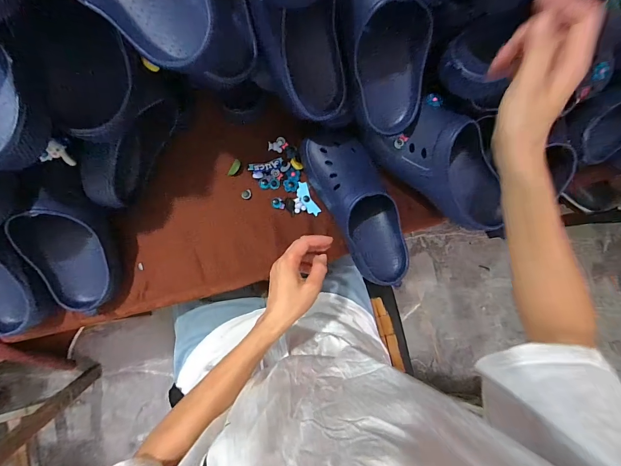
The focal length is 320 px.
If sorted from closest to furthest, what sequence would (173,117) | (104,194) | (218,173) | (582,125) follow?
(104,194)
(173,117)
(218,173)
(582,125)

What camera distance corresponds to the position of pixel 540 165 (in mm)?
303

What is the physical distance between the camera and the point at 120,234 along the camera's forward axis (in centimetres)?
47.6

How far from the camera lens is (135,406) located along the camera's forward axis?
1.059 meters

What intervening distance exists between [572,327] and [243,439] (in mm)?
355

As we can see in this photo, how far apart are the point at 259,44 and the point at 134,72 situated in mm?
181

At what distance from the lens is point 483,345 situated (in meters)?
1.251

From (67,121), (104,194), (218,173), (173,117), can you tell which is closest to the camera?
(67,121)

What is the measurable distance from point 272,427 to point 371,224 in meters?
0.345

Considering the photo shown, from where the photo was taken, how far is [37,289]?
0.427m

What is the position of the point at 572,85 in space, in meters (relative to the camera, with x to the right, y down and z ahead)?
(0.223, -0.126, 0.272)

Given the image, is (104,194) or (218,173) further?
(218,173)

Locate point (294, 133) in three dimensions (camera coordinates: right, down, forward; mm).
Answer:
(-28, -173, 547)

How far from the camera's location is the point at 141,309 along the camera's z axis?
495 mm

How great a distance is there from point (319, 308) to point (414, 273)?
2.489ft

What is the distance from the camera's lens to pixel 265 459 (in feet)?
0.786

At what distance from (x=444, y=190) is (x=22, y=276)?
0.607 metres

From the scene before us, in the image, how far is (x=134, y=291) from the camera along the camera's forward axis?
489 mm

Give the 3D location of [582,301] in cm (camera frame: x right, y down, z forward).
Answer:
(28.3, 7.1, 33.7)

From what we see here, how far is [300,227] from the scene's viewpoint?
0.544 meters

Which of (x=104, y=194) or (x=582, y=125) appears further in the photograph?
(x=582, y=125)

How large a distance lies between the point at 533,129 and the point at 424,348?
1092 mm

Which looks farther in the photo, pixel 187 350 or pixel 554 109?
pixel 187 350
